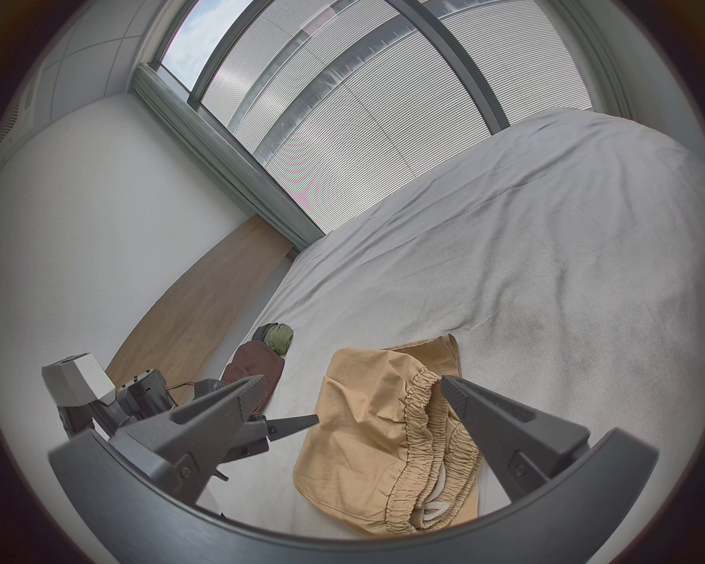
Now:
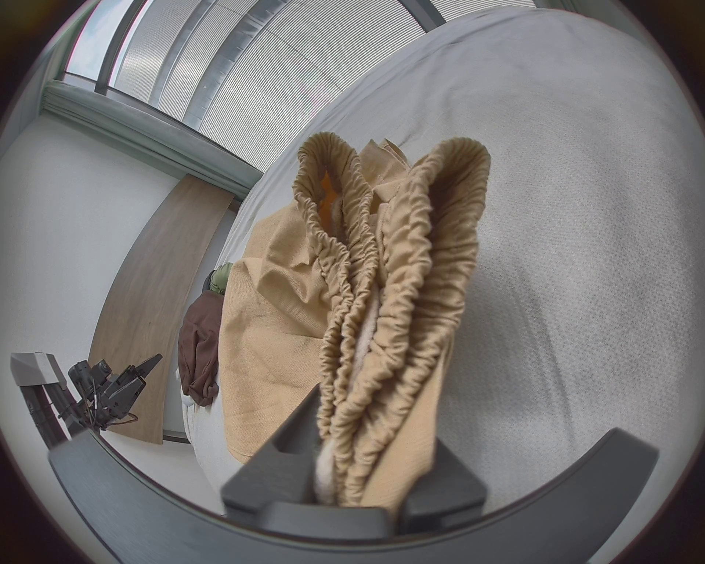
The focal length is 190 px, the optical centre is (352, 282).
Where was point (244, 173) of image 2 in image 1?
[305, 228]
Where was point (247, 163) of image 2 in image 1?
[309, 218]
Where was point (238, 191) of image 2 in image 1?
[297, 243]
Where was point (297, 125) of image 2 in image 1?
[362, 200]
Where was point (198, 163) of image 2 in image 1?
[268, 209]
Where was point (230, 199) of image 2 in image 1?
[288, 248]
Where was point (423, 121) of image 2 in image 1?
[476, 312]
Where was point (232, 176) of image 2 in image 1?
[294, 228]
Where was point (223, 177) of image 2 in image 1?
[287, 227]
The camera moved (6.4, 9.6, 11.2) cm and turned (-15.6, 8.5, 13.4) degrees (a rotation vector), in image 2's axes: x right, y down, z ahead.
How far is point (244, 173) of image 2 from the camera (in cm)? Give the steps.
In image 1: (305, 228)
Lens distortion: too large to triangulate
Estimated depth ≈ 104.1 cm
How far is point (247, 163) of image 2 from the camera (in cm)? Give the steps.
In image 1: (309, 218)
Lens distortion: too large to triangulate
Estimated depth ≈ 105.6 cm
